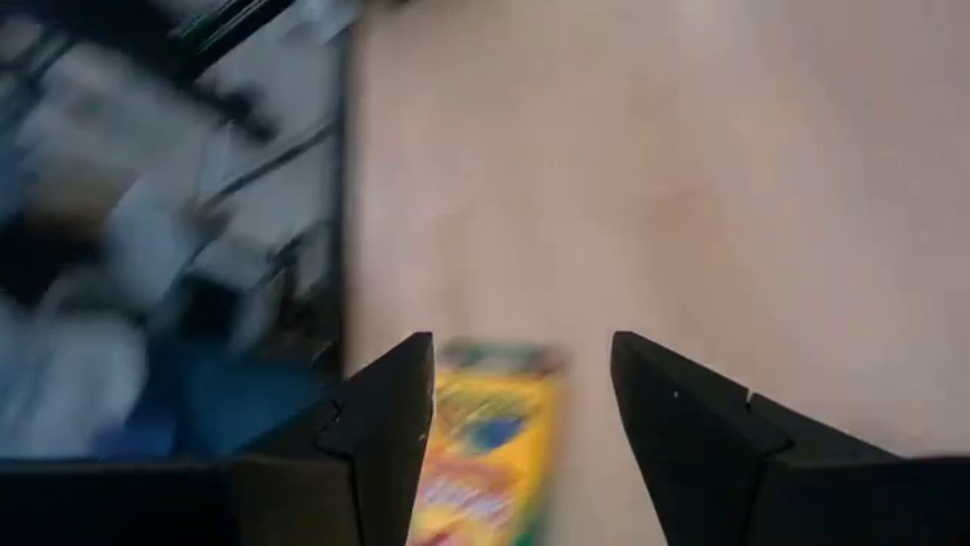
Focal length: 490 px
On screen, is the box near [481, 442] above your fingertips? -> No.
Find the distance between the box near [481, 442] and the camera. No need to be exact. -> Somewhere near 23 cm.
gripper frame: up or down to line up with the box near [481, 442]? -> Go down.
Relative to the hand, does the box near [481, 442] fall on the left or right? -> left
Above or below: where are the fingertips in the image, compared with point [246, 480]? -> In the image, the fingertips are above point [246, 480].
